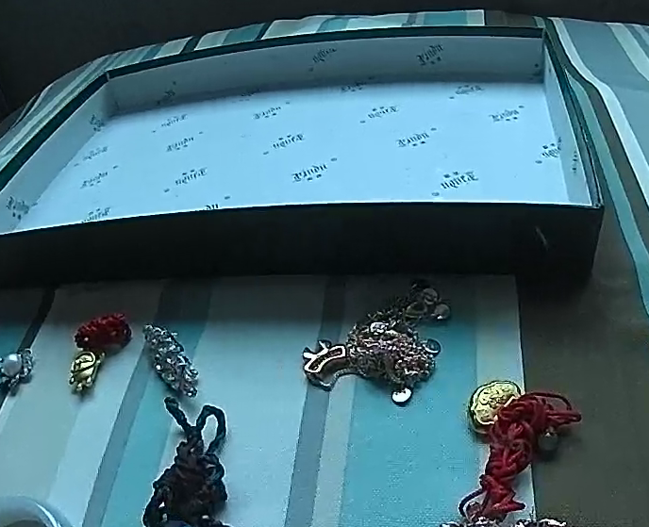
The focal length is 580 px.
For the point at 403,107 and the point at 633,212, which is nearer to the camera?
the point at 633,212

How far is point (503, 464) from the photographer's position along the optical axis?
15.2cm

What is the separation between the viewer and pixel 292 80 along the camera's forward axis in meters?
0.41

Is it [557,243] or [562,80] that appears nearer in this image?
[557,243]

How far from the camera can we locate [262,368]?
21.2 cm

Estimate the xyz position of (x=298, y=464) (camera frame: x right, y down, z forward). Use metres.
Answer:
(-0.010, 0.064, 0.178)

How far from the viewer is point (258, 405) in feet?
0.65

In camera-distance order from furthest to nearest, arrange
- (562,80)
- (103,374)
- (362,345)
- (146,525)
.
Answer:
(562,80) → (103,374) → (362,345) → (146,525)

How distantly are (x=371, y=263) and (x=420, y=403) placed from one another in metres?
0.07

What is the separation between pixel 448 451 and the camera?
170mm

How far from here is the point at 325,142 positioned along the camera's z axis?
33.0 cm

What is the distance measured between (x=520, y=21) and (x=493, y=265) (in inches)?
15.81

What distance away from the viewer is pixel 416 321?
0.21 metres

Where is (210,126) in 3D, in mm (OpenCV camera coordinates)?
(-78, -92, 378)

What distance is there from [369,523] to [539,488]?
52 millimetres

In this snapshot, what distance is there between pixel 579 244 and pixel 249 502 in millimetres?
151

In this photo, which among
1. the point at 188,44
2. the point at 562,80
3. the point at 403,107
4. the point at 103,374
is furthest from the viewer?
the point at 188,44

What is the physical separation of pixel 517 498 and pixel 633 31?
511 mm

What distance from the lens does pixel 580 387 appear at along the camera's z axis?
0.581 ft

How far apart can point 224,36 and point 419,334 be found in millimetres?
501

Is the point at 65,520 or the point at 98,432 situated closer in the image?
the point at 65,520

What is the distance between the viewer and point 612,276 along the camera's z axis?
0.698 ft

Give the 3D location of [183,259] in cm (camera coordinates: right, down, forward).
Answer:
(-6.2, -0.3, 25.1)
